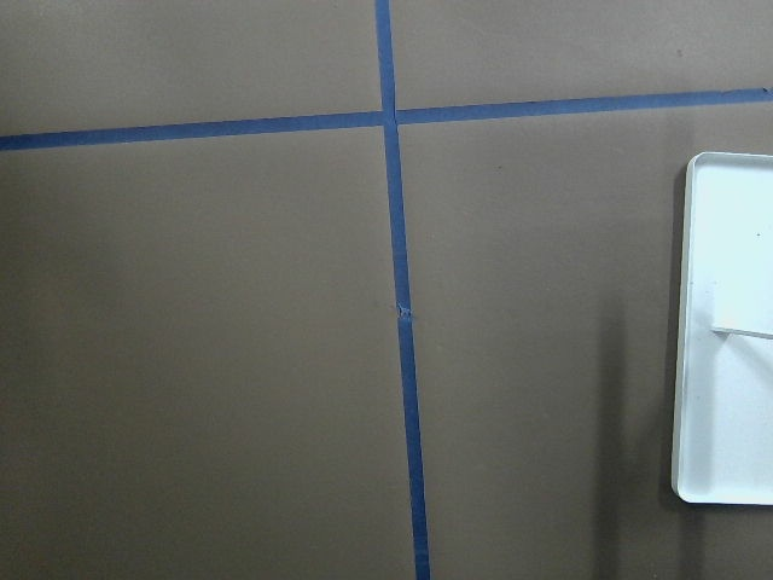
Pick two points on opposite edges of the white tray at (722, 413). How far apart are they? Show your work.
Actual span ≈ 24.3 cm
Opposite edges: (722, 154), (722, 502)
Span in the image = 502 - 154 = 348 px
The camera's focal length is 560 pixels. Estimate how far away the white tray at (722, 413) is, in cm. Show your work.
Depth = focal length · actual span / span in the image = 560 · 24.3 / 348 = 39.1 cm
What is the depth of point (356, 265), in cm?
38.5
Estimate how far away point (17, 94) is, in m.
0.378
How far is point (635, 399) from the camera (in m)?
0.391
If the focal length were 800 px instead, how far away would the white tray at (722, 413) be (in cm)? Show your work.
Depth = focal length · actual span / span in the image = 800 · 24.3 / 348 = 55.9 cm
